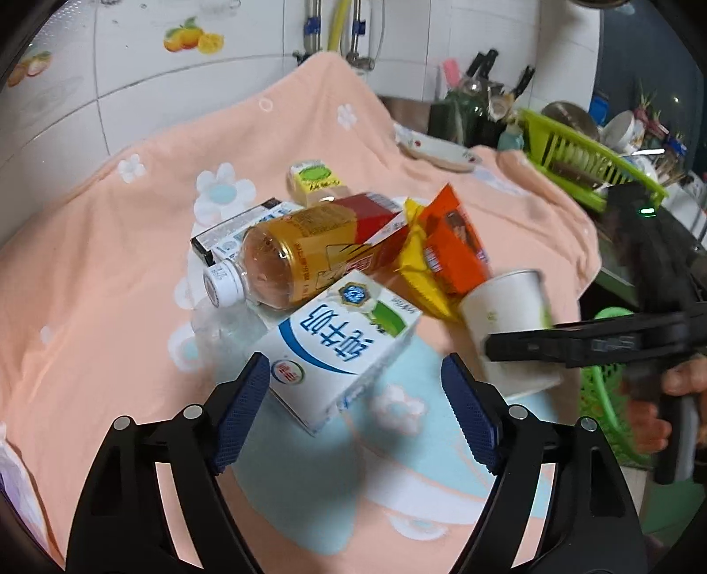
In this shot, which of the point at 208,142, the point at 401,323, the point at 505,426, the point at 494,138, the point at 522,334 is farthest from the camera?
the point at 494,138

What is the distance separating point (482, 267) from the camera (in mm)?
206

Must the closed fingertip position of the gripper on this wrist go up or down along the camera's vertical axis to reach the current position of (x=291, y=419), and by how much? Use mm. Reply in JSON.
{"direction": "down", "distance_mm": 57}

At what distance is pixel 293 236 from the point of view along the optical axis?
169 mm

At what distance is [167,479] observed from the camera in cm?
11.6

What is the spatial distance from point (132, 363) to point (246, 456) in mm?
137

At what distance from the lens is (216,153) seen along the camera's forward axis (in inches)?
12.10

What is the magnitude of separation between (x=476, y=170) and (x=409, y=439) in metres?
0.553

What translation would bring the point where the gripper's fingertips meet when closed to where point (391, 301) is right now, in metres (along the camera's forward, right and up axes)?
(0.058, 0.026, 0.023)

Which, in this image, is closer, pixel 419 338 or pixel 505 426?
pixel 505 426

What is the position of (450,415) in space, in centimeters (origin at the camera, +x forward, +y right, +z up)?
(17.1, 6.8, -9.3)

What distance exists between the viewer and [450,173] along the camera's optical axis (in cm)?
46.6

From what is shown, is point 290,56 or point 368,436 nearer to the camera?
point 368,436

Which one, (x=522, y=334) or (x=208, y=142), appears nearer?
(x=522, y=334)

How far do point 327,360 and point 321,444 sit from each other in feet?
0.198

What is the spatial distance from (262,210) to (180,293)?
0.141 meters

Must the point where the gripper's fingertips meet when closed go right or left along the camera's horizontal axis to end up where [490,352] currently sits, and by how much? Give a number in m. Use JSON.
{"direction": "right", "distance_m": 0.089}

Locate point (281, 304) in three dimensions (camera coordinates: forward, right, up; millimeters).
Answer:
(181, -50, -13)

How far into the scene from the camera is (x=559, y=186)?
0.437 m

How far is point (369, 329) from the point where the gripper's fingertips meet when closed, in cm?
4.3

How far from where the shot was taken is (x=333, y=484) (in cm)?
13.6

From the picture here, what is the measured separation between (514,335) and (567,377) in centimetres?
12.1

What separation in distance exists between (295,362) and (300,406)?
0.028 m

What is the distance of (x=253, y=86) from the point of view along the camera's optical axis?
0.329 m

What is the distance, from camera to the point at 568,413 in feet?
0.530

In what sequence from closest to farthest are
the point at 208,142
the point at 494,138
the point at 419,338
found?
the point at 419,338
the point at 208,142
the point at 494,138

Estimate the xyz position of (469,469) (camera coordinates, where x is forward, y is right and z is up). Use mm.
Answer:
(141, 77, -124)
